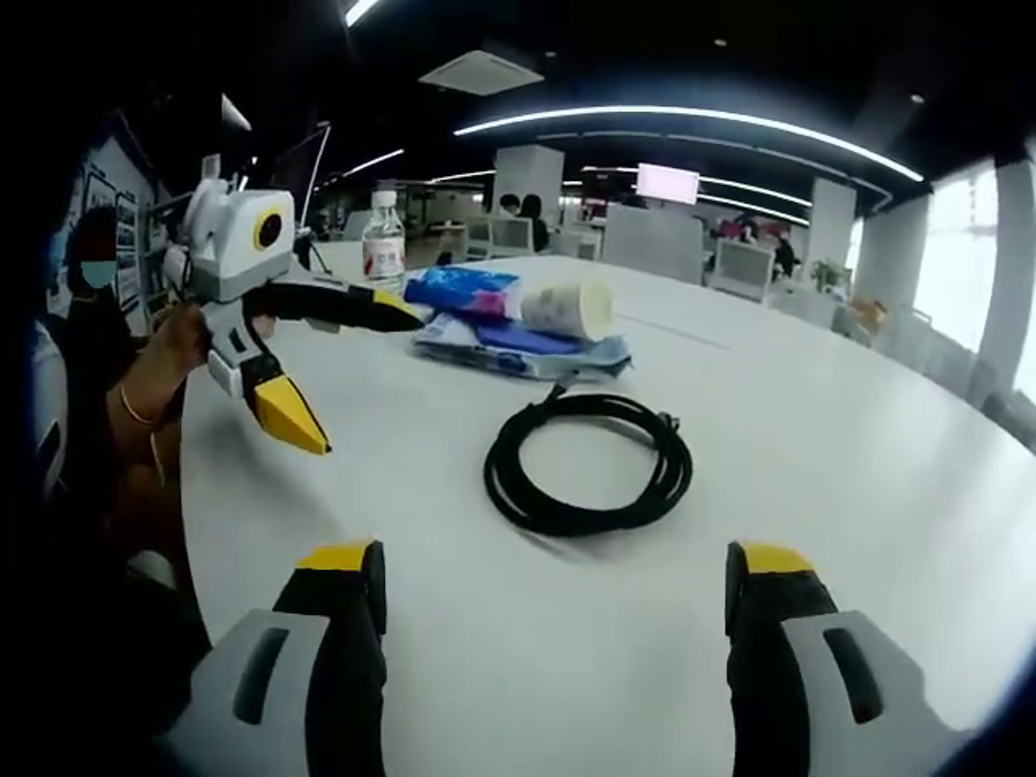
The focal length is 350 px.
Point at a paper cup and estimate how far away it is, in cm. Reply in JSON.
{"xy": [570, 308], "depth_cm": 33.6}
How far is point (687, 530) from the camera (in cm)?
16.8
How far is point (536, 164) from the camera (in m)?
4.633
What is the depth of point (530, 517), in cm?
16.7
